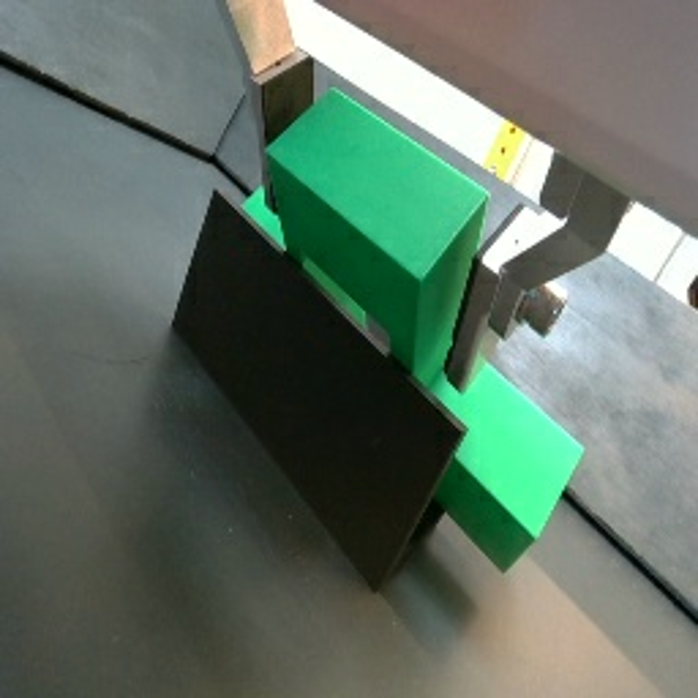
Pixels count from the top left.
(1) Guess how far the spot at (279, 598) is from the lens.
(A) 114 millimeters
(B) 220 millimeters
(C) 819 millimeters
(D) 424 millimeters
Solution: A
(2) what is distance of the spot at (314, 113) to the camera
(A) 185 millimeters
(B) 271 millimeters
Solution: A
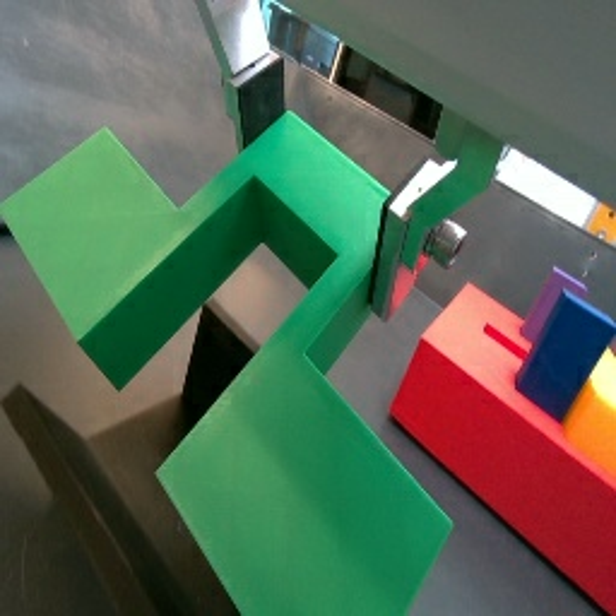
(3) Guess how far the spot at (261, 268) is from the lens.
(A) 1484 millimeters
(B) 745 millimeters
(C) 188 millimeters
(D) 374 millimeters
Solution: D
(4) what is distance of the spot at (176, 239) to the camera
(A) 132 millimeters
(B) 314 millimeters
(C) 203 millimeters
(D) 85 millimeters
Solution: A
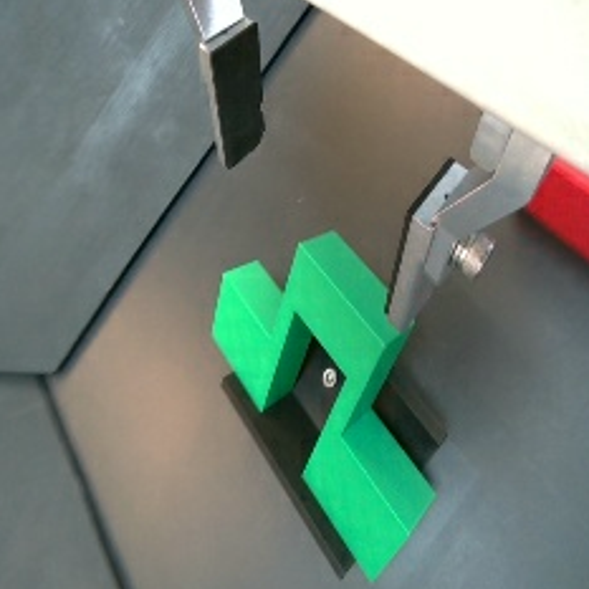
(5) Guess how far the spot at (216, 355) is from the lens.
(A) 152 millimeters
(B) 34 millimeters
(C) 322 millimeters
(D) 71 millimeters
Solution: C
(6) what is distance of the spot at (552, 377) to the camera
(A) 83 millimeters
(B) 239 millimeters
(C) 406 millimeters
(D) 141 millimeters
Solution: B
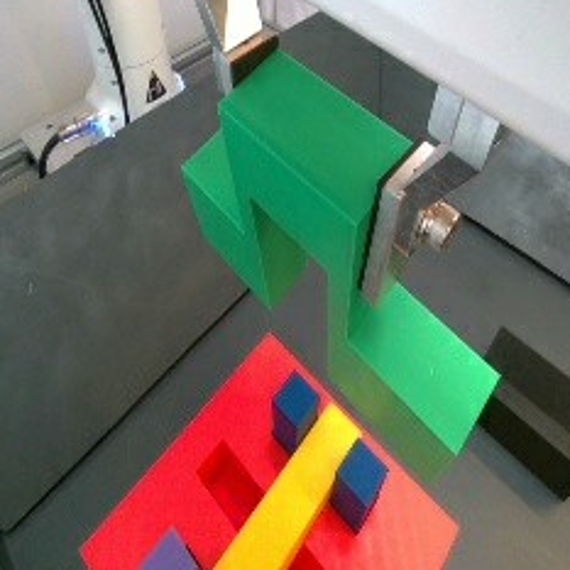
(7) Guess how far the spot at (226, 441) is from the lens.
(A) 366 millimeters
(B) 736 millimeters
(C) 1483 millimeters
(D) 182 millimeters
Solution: A
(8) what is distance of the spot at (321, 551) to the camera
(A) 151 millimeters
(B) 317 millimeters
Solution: B
